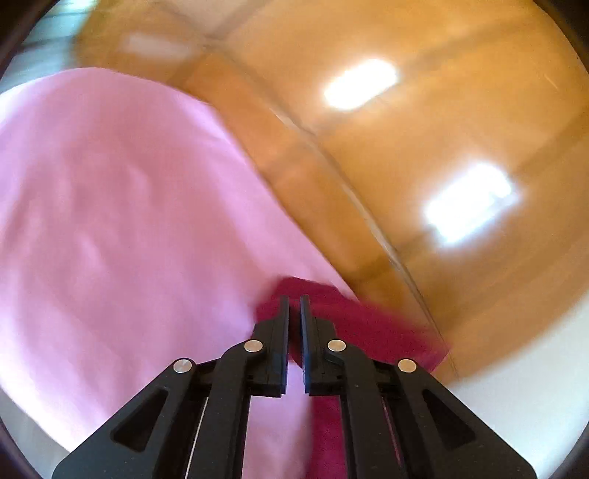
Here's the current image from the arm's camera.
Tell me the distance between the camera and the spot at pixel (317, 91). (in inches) 15.9 inches
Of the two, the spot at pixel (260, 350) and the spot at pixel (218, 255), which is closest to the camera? The spot at pixel (260, 350)
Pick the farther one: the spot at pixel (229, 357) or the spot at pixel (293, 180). The spot at pixel (293, 180)
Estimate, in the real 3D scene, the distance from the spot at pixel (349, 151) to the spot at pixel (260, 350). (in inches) 19.0 inches
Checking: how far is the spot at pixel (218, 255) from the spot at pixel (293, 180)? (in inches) 11.7 inches
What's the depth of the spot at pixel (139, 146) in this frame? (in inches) 9.7 inches
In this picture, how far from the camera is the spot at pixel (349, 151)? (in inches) 18.3 inches
